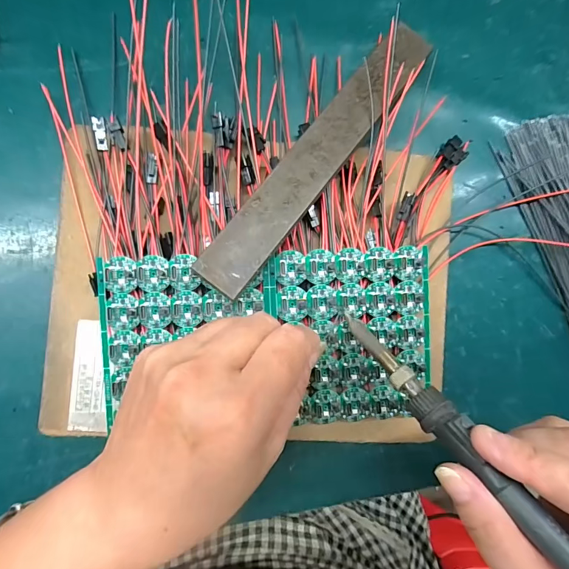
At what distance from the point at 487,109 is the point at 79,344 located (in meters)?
0.322

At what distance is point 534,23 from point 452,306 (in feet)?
0.726

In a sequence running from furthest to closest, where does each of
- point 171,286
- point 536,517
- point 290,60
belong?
point 290,60, point 171,286, point 536,517

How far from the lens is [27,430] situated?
8.92 inches

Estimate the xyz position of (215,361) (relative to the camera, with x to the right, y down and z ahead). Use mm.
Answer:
(-27, 31, 146)

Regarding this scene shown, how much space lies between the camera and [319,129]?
22.0cm

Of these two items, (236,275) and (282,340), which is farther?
(236,275)

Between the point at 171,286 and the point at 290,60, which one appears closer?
the point at 171,286

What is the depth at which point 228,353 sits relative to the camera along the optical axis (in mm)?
151

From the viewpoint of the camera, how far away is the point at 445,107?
0.260 m

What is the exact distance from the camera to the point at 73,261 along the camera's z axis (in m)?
0.230

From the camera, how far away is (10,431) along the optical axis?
0.739ft

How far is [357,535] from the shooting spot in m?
0.309

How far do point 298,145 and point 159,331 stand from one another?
0.138m

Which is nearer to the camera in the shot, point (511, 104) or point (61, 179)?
point (61, 179)

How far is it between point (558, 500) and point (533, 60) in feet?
0.952

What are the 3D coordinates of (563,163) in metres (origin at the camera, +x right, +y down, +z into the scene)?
(0.198, -0.086, 0.260)

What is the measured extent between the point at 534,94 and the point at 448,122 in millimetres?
71

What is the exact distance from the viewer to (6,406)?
0.226 metres

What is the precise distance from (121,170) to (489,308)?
261mm

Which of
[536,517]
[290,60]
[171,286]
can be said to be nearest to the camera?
[536,517]

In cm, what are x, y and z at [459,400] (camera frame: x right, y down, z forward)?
(12.1, 8.0, 25.3)

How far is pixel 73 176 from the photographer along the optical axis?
0.230 metres
